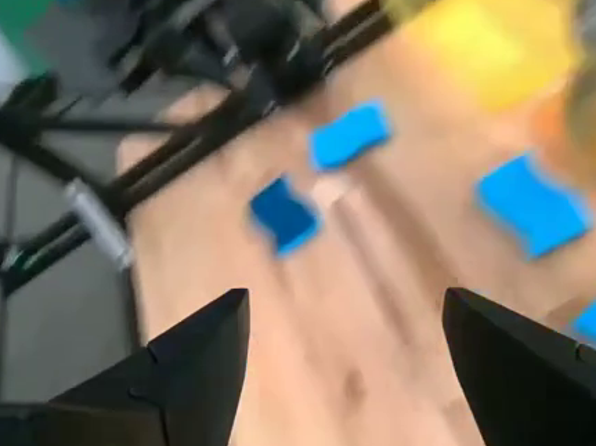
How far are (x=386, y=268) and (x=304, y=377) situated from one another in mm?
153

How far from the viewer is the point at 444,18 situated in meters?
0.641

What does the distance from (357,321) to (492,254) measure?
0.161m

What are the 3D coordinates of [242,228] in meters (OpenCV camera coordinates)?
(-0.078, 0.008, 0.643)

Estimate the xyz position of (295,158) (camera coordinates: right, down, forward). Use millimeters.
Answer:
(-3, -95, 658)

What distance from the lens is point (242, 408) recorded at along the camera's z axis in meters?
0.515

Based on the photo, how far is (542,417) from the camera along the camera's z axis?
0.068 meters

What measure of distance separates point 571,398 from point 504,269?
0.421 meters

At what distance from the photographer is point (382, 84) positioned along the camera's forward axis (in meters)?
0.641

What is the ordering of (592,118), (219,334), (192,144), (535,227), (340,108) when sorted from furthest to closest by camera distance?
(192,144) → (340,108) → (535,227) → (592,118) → (219,334)

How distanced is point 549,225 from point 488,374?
0.406 meters

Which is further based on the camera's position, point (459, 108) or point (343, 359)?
point (459, 108)

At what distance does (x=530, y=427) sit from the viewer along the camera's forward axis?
7.1cm

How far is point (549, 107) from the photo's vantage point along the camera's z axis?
0.500 metres

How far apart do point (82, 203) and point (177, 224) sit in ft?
0.501

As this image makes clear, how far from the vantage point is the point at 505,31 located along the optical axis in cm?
57.9

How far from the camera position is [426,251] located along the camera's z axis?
49.4 cm

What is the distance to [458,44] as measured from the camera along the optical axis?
605 millimetres

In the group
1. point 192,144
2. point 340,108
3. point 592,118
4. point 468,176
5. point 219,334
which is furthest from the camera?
point 192,144

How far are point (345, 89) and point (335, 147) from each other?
119 millimetres

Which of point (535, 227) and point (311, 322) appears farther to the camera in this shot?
point (311, 322)

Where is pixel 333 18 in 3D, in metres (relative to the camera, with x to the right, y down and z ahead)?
(0.061, -0.341, 0.750)

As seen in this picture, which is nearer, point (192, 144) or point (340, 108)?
point (340, 108)
